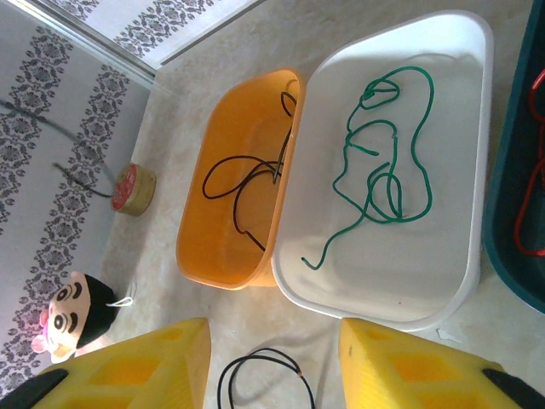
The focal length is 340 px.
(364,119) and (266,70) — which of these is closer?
(364,119)

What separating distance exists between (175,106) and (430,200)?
55.2 centimetres

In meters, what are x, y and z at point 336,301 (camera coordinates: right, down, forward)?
(0.060, 0.087, 0.313)

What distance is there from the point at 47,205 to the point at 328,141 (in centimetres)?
62.2

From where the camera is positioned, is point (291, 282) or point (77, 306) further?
point (77, 306)

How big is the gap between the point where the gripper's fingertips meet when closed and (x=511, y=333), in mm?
212

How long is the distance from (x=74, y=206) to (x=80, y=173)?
0.245 feet

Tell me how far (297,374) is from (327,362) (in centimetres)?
3.5

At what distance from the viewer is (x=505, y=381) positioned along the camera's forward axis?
6.0cm

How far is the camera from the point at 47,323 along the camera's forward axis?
1.923 feet

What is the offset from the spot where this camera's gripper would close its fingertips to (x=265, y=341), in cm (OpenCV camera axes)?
(-0.9, 10.7, 26.3)

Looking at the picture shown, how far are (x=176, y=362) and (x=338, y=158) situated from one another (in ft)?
1.038

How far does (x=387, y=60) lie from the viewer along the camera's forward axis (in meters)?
0.309

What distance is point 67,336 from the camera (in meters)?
0.522

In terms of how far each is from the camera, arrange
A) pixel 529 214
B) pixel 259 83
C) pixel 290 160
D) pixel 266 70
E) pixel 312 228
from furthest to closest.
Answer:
pixel 266 70
pixel 259 83
pixel 312 228
pixel 290 160
pixel 529 214

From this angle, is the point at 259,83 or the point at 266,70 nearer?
the point at 259,83

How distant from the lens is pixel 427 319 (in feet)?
0.662

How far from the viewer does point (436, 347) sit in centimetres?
7.2

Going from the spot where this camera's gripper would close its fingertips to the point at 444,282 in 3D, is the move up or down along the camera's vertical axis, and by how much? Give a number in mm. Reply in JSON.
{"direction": "down", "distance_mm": 22}

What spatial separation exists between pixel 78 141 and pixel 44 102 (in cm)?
9.7

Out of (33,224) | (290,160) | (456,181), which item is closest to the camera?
(456,181)

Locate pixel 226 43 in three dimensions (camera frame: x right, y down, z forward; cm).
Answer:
(-8.6, -30.2, 61.3)

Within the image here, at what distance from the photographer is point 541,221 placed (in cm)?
22.7

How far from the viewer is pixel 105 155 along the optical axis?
0.772m

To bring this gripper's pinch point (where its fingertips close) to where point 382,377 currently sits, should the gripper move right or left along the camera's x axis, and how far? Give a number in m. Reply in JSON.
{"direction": "right", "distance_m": 0.020}

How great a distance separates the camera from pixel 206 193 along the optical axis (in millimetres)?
430

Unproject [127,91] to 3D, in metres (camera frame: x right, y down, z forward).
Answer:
(-0.358, -0.287, 0.819)
